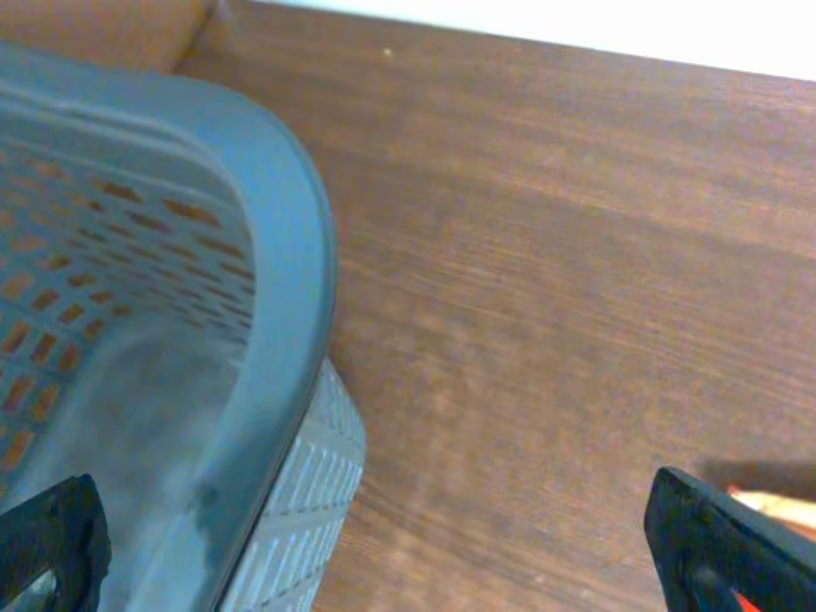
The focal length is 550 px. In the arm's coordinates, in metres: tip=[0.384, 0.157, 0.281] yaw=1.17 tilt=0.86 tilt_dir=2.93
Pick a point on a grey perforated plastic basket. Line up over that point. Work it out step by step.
Grey perforated plastic basket: at (89, 340)
Going straight down, the gripper lands at: (471, 522)
Offset right in the picture ≈ -0.267 m
Offset up in the picture ≈ 0.123 m
Picture right, in the arm's axes = (cos(yaw), sin(yaw)) = (cos(1.17), sin(1.17)) = (0.390, 0.921)
Picture up, in the arm's axes = (-sin(yaw), cos(yaw)) = (-0.921, 0.390)
Move = offset right × picture right + offset up × picture up = -0.267 × (0.390, 0.921) + 0.123 × (-0.921, 0.390) = (-0.217, -0.198) m
New position = tip + move = (0.384, 0.157) + (-0.217, -0.198) = (0.167, -0.041) m
Length of the move = √((-0.217)² + (-0.198)²) = 0.294 m
Lined up already (within 0.02 m)? 0.294 ≥ 0.02, so no
